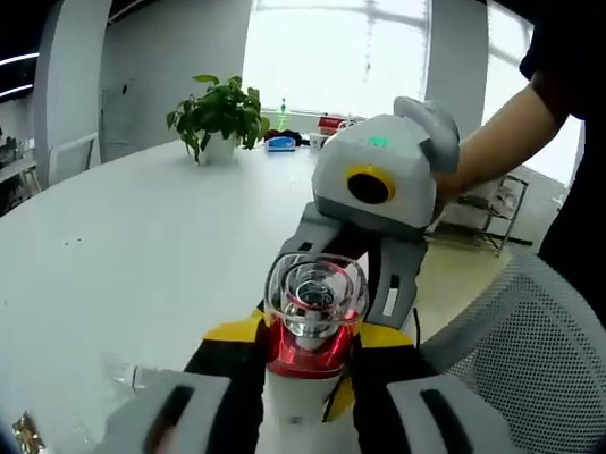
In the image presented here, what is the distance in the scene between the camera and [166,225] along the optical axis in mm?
424

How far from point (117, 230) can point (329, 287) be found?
0.48 m

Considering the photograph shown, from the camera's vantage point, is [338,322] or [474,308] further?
[474,308]

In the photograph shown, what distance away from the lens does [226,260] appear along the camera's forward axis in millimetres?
358

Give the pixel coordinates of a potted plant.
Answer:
(217, 115)

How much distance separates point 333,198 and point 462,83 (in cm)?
252.3

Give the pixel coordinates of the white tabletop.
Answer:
(109,251)

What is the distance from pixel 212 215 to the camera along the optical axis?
0.48 meters

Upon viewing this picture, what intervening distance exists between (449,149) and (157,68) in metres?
3.22

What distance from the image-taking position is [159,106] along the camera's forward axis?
222.5 cm

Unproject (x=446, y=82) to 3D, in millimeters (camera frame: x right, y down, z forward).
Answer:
(1368, -1365, 1673)

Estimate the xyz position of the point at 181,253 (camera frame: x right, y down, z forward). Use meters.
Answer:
(-0.199, 0.045, 0.355)

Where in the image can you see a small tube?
(127,376)

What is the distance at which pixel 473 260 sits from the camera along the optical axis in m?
1.79

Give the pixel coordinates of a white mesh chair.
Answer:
(540, 341)

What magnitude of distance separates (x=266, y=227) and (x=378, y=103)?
2.08m

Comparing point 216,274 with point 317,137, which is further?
point 317,137

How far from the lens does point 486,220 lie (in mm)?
2137

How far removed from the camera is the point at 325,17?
1650mm

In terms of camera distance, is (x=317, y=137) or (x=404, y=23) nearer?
(x=317, y=137)

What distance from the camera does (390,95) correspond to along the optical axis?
75.91 inches

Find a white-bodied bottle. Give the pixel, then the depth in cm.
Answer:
[312,341], 9.1 cm
